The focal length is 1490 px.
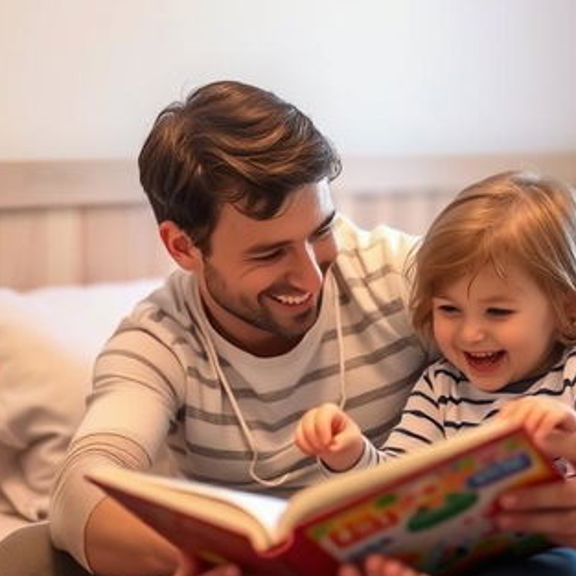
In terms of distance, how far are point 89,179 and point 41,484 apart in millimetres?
550

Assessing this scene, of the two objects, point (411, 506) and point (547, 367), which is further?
point (547, 367)

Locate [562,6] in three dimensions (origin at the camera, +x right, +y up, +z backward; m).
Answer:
(0.59, 0.61, -3.18)

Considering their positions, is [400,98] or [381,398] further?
[400,98]

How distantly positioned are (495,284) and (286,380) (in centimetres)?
29

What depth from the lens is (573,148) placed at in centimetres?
325

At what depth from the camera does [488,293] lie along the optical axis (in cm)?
142

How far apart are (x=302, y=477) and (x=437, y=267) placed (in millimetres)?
290

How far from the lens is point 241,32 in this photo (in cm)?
254

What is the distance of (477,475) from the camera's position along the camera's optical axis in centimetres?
107

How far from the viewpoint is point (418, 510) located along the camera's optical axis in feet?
3.49

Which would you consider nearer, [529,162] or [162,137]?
[162,137]

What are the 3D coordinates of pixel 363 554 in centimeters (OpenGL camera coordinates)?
(5, -19, -108)

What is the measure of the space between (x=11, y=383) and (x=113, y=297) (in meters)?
0.28

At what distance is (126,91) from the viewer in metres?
2.39

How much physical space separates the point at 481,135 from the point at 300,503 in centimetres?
206

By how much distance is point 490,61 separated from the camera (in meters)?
3.02

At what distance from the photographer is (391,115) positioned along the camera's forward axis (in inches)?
111

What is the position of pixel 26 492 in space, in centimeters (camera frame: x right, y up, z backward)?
(-33, -26, -193)

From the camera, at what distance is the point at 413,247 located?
5.50 feet

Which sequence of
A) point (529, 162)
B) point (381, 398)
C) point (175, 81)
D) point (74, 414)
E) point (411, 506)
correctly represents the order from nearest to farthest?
point (411, 506)
point (381, 398)
point (74, 414)
point (175, 81)
point (529, 162)

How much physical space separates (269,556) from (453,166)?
1.85 meters

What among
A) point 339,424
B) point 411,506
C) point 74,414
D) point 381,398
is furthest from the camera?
point 74,414
